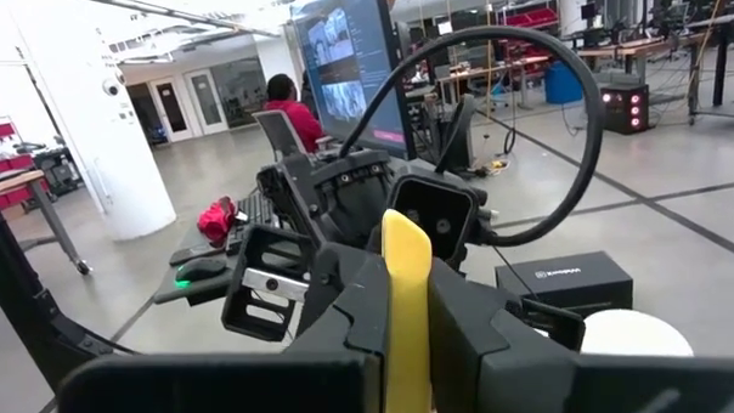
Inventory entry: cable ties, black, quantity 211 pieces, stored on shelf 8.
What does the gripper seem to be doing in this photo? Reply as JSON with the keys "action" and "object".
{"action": "holding", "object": "long flat yellow item"}
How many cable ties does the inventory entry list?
The entry lists 211 pieces.
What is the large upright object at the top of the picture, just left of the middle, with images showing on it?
It is a computer monitor.
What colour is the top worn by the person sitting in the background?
Red
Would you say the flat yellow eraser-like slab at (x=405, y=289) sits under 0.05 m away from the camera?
No
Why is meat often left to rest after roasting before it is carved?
Resting helps the meat hold on to its juices, so less runs out when it is cut.
